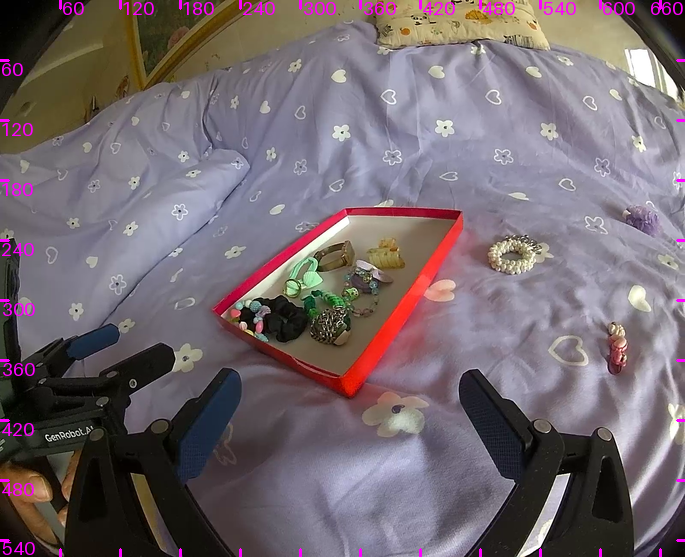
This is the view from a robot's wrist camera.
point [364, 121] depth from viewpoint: 51.6 centimeters.
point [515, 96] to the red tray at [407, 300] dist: 55.9 centimeters.
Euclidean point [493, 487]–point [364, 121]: 65.5 centimeters.
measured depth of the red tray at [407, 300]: 22.2 centimeters.
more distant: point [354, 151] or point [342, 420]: Point [354, 151].
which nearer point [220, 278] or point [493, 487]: Point [493, 487].
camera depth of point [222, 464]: 14.3 centimeters.
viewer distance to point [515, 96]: 36.5 centimeters.
